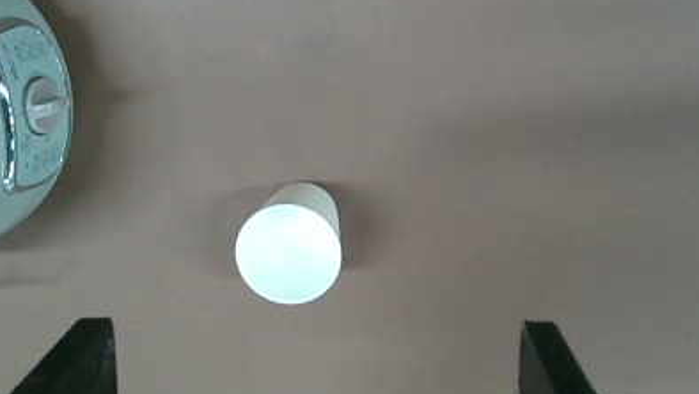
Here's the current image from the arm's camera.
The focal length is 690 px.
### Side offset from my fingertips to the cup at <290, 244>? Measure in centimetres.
It's 4.0 cm to the left.

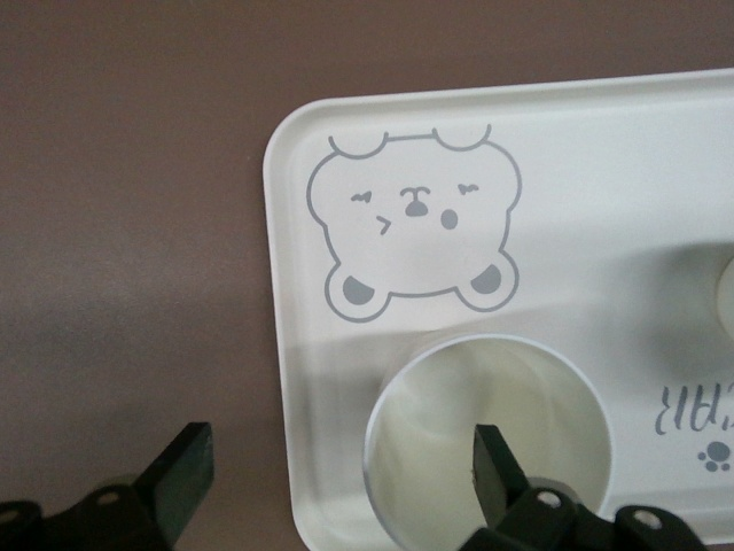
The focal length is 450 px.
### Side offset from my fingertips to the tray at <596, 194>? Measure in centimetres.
It's 12.1 cm to the right.

